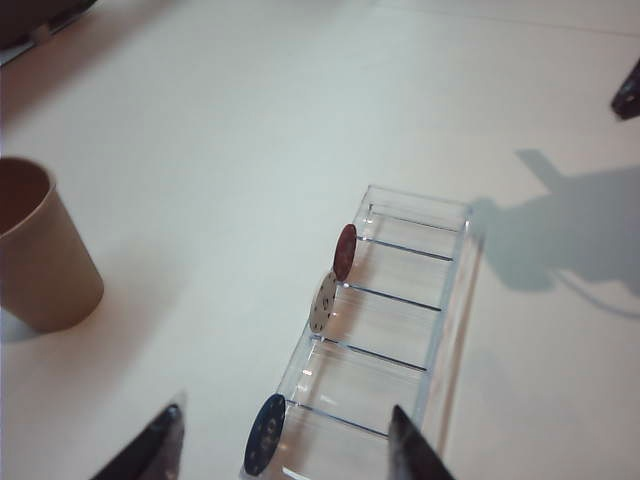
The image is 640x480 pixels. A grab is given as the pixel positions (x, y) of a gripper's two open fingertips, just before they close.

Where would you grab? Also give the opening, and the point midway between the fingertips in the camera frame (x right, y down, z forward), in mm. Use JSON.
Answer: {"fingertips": [[313, 281], [360, 292]], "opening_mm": 32, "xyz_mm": [5, 29, 292]}

